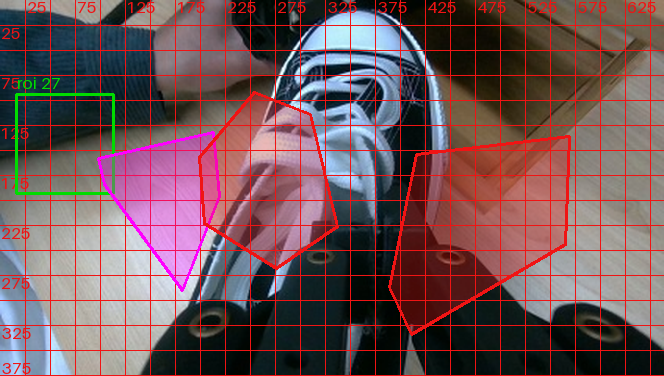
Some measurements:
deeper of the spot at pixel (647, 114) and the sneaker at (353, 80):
The spot at pixel (647, 114)
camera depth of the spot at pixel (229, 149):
326 mm
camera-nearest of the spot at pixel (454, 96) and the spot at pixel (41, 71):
The spot at pixel (41, 71)
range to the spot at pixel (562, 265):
263 mm
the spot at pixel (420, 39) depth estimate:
353 mm
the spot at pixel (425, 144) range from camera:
135 mm
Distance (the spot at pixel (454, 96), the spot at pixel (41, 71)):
335 mm
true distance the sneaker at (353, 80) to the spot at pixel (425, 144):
41 mm
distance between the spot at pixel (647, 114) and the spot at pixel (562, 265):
169 mm
